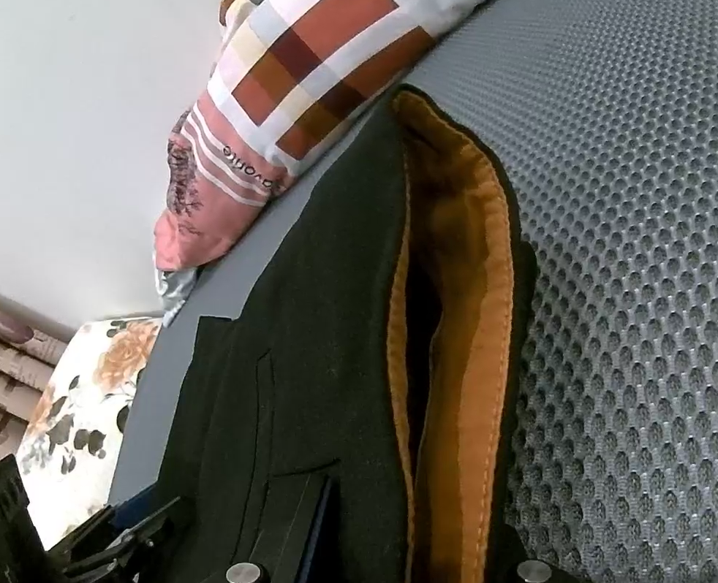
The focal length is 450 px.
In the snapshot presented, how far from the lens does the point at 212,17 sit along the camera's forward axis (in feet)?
1.592

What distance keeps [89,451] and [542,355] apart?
33.79 inches

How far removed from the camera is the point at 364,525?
0.278ft

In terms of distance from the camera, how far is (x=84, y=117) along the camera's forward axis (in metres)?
0.596

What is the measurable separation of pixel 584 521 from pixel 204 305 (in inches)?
20.79

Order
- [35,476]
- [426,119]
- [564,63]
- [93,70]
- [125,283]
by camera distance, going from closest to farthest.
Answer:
[426,119]
[564,63]
[93,70]
[35,476]
[125,283]

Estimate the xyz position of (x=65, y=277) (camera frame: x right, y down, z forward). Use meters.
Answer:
(-0.700, -0.064, 0.913)

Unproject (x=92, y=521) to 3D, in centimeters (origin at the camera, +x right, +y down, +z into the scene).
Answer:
(-20.5, 15.9, 26.0)

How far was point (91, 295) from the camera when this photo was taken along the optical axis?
95.9 cm

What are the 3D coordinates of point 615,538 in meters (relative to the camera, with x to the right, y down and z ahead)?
(0.060, 0.056, 0.080)

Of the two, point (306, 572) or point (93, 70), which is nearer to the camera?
point (306, 572)

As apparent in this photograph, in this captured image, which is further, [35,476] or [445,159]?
[35,476]

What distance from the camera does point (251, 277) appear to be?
416mm

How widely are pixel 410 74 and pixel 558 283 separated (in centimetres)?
28.2

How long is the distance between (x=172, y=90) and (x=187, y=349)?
0.375 metres

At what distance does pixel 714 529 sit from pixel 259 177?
45.1cm

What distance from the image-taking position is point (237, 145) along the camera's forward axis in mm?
421

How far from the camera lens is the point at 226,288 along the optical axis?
1.588 feet

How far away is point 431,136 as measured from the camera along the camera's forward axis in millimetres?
117

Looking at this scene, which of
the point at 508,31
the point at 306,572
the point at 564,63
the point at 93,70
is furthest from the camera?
the point at 93,70

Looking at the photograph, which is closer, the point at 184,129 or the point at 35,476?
the point at 184,129

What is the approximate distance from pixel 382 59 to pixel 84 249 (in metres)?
0.788

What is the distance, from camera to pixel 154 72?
0.547m
